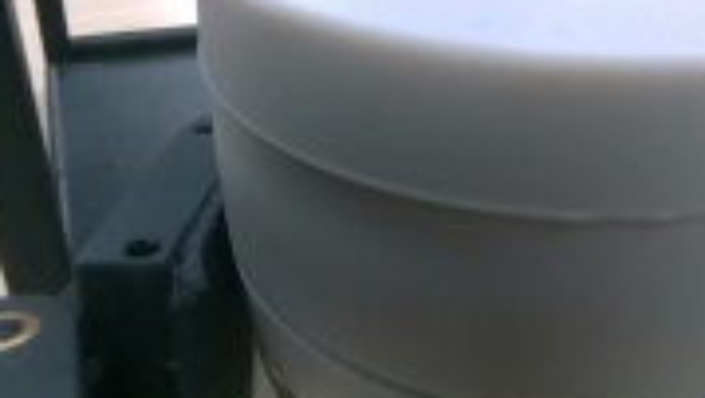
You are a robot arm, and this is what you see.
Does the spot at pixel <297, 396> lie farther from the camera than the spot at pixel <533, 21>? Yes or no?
yes
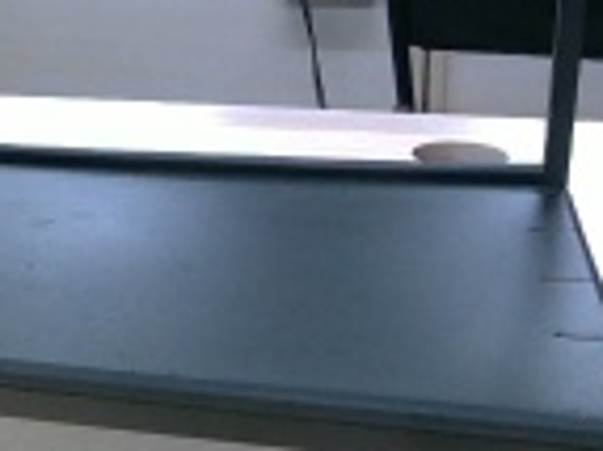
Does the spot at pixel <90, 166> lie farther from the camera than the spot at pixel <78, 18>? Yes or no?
no
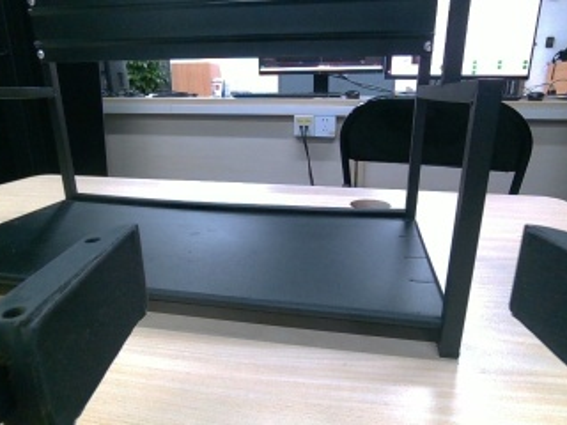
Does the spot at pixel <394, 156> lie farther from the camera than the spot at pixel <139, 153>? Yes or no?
no
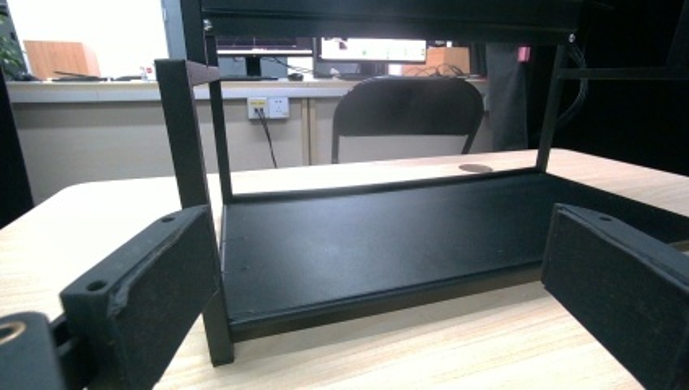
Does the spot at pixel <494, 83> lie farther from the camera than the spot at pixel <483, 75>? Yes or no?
no
